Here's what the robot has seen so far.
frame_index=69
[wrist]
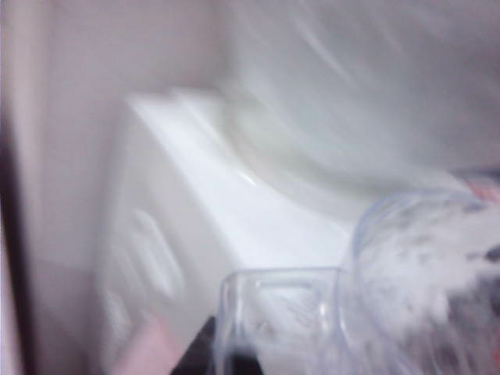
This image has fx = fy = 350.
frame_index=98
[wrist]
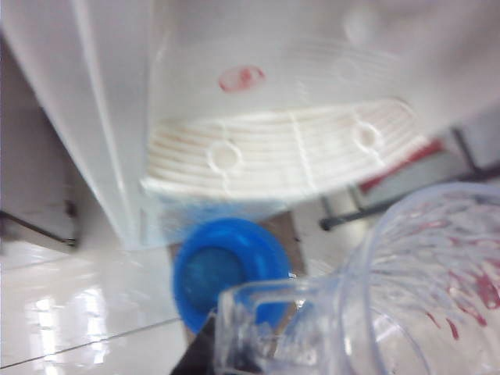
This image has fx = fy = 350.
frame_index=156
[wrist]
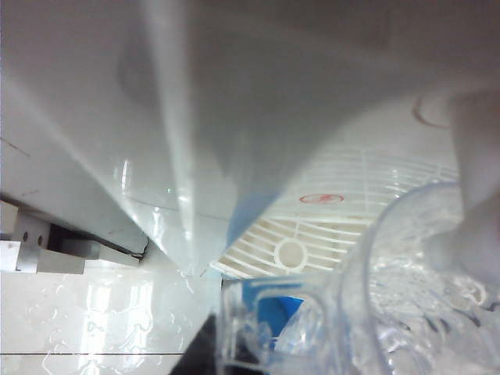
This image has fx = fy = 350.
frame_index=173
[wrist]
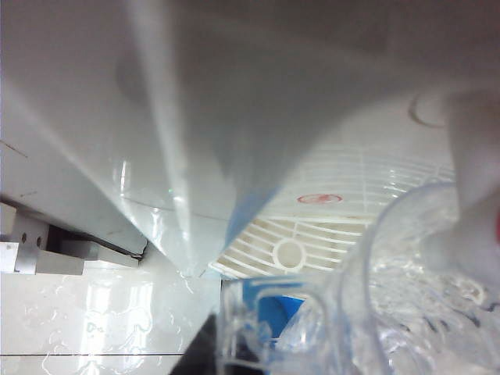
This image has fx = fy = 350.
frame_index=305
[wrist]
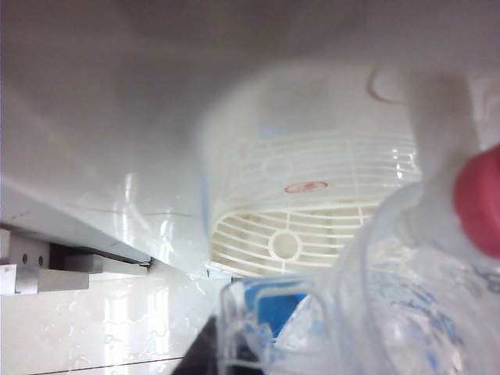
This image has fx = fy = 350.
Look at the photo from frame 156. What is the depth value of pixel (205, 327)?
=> 90 millimeters
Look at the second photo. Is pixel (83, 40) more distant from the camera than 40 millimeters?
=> yep
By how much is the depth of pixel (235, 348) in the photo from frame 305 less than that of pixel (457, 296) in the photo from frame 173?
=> 56 millimeters
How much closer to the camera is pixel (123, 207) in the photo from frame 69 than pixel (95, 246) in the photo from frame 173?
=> 98 millimeters
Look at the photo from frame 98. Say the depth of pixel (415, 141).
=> 296 millimeters
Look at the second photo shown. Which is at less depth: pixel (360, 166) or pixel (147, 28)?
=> pixel (147, 28)
